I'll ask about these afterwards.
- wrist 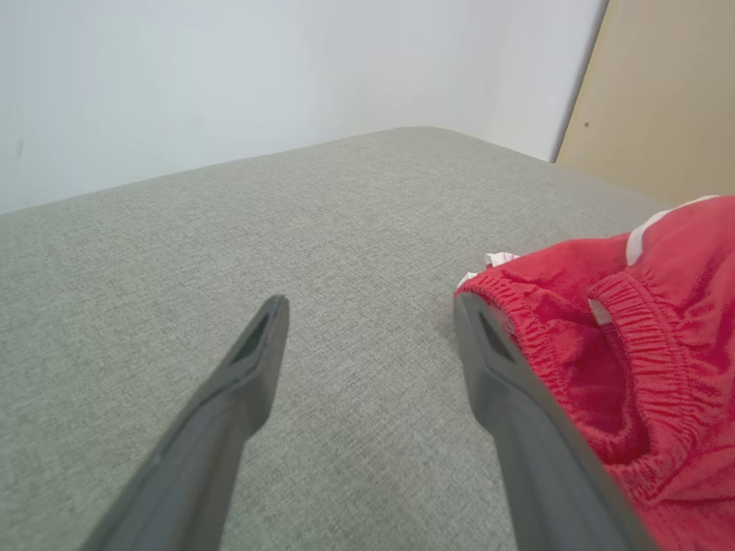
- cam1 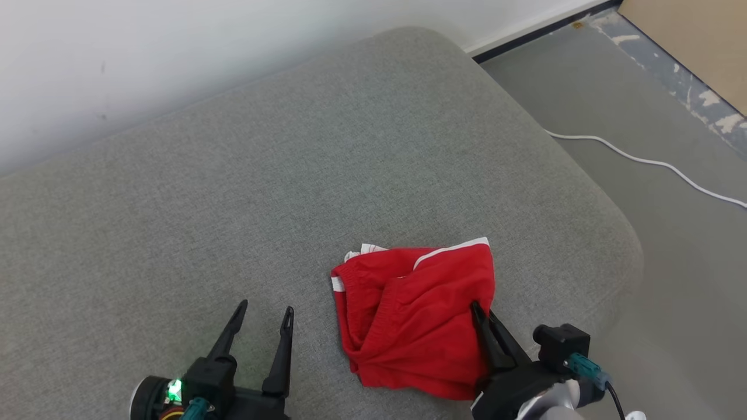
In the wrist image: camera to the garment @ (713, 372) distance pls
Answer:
142 mm
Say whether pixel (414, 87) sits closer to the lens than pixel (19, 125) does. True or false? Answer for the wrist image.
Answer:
False
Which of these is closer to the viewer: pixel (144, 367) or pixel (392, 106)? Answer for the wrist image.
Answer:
Pixel (144, 367)
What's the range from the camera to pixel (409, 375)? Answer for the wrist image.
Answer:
182 mm
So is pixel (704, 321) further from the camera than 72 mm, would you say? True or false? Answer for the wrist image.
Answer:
True
